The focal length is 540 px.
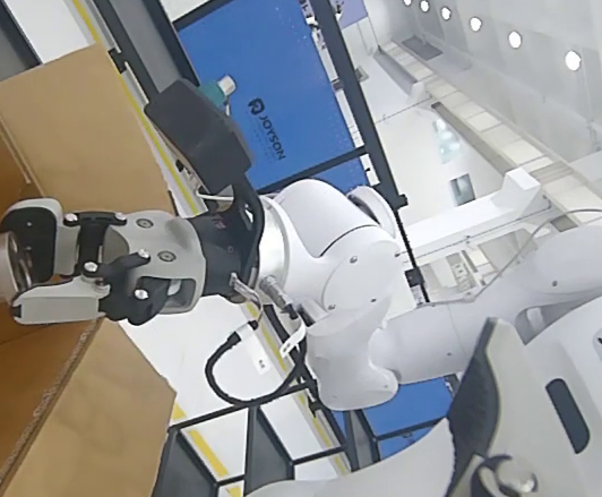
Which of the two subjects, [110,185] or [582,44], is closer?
[110,185]

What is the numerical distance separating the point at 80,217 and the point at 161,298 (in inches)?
2.98

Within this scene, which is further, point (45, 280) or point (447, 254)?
point (447, 254)

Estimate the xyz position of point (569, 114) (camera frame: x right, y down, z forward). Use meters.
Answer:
(2.829, -1.401, 6.293)

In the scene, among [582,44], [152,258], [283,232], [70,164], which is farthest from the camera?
[582,44]

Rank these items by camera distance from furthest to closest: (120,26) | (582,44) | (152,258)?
1. (582,44)
2. (120,26)
3. (152,258)

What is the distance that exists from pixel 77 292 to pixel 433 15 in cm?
762.5

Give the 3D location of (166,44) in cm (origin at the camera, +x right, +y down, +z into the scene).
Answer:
(-29.2, -44.4, 119.1)

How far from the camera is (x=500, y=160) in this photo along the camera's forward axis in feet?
21.42

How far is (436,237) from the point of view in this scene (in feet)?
19.89

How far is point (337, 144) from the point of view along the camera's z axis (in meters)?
3.29

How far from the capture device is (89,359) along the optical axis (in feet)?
1.48

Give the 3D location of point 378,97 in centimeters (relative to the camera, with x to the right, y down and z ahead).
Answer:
(88.8, -175.1, 673.5)

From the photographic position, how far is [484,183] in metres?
6.64

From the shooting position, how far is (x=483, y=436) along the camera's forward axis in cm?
9.7

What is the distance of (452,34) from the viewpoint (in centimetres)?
725.8

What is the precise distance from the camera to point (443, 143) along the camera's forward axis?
6.66m

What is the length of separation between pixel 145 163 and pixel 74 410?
25.3cm

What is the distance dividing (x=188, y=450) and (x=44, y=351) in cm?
167.9

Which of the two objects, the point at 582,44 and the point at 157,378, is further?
the point at 582,44

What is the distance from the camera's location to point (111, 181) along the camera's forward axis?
1.688 ft

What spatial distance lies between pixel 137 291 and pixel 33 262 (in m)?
0.07

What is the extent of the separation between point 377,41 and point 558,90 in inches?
85.42
